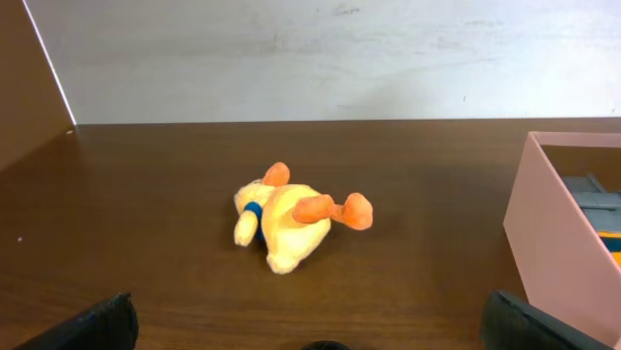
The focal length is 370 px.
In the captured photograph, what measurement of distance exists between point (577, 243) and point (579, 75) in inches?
17.56

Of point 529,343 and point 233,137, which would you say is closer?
point 529,343

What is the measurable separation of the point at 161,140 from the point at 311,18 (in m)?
0.313

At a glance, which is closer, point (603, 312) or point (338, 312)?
point (603, 312)

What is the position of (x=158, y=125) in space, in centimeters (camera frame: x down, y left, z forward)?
(-8.9, 27.8, 67.0)

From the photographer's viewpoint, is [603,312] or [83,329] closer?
[83,329]

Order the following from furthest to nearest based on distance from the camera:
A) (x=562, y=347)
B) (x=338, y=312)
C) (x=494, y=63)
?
(x=494, y=63) > (x=338, y=312) > (x=562, y=347)

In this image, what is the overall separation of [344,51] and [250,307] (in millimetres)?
417

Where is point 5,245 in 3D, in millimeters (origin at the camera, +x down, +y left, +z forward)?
(78, 340, 402)

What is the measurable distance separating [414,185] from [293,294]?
210 mm

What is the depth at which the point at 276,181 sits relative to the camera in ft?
1.231

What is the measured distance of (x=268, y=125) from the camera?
2.075 ft

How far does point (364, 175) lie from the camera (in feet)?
1.548

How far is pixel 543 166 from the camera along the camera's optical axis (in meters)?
0.275

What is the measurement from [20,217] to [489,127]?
0.659 m

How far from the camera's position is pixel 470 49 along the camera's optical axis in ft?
1.789

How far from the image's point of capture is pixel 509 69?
552mm

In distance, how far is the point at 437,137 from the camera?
54.8cm

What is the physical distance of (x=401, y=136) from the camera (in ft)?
1.840

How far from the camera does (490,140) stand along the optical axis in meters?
0.528

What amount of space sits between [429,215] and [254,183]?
0.628 feet

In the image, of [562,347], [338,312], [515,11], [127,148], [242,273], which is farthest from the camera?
[127,148]

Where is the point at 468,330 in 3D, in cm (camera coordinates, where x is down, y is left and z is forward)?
(11.7, -11.9, 27.2)
